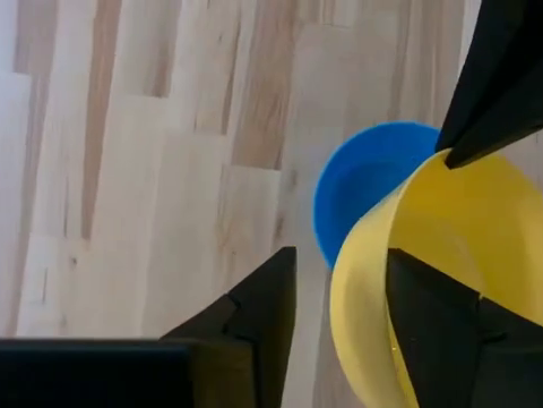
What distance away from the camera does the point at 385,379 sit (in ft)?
0.350

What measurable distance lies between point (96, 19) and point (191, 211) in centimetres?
16.1

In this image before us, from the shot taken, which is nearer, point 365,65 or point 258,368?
point 258,368

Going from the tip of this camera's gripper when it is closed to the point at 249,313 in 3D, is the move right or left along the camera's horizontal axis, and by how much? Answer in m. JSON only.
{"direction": "left", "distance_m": 0.025}

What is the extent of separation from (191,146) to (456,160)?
0.205m

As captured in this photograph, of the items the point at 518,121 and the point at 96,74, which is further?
the point at 96,74

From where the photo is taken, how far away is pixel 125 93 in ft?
0.944

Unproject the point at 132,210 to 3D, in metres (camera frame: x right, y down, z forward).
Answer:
(-0.102, 0.005, 0.285)

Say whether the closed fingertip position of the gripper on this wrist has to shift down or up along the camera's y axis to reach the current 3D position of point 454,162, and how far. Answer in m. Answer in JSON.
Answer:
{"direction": "up", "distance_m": 0.035}

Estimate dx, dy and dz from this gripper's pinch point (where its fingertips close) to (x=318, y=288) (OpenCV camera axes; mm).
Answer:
(15, 44, 171)

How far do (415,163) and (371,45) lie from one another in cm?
9.9

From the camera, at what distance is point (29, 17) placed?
29.1 cm

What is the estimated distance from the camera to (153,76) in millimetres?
287

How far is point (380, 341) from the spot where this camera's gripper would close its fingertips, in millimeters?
24

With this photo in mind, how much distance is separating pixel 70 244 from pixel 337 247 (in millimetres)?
197

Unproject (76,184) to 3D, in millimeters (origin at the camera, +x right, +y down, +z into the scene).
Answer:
(-144, -15, 287)

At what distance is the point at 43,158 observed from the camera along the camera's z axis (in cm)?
28.8

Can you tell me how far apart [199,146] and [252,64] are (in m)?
0.076

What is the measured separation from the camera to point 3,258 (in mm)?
286

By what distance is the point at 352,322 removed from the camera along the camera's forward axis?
12.3cm

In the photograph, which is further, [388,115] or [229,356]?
[388,115]

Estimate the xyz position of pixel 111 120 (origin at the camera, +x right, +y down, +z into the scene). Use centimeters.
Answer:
(-11.9, -6.2, 28.7)

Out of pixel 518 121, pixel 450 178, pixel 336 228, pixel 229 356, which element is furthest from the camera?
pixel 336 228

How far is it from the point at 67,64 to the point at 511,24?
0.298 metres

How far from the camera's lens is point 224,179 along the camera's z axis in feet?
0.930

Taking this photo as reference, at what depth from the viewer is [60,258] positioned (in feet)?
0.936

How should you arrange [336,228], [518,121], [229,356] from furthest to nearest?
[336,228]
[518,121]
[229,356]
